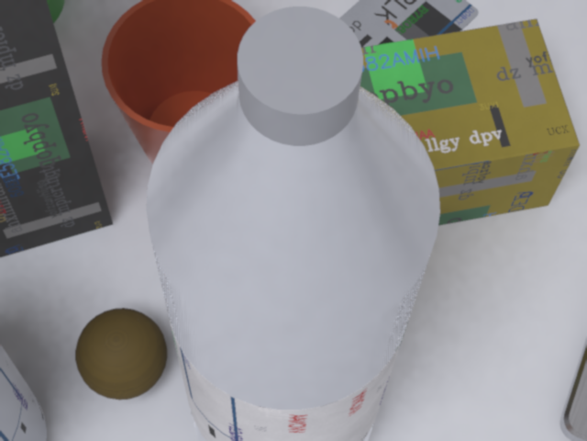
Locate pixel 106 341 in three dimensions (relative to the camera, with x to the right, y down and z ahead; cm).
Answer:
(-8.5, 5.5, 52.9)

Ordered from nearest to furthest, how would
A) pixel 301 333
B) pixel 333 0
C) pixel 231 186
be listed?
pixel 231 186, pixel 301 333, pixel 333 0

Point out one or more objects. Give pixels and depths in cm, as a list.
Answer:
- bottle (291, 238): 30.9 cm
- ball (121, 354): 52.7 cm

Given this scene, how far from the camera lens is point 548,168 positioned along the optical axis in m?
0.56

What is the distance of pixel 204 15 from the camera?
0.58 meters

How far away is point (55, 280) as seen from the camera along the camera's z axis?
1.920 ft

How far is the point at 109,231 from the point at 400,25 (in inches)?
7.83

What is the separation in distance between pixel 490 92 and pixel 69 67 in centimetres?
23.1

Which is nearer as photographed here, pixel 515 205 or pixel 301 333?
pixel 301 333

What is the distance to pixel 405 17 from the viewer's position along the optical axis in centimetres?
65.2

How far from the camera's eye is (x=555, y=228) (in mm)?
603

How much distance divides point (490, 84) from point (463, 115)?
22mm

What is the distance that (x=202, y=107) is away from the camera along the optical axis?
0.34m

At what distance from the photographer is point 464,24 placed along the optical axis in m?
0.65

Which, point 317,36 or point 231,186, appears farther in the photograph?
point 231,186

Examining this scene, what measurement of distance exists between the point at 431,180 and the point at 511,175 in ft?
0.73

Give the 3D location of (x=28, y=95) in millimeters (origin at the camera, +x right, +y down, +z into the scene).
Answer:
(-106, -50, 467)

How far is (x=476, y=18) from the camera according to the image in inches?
25.75
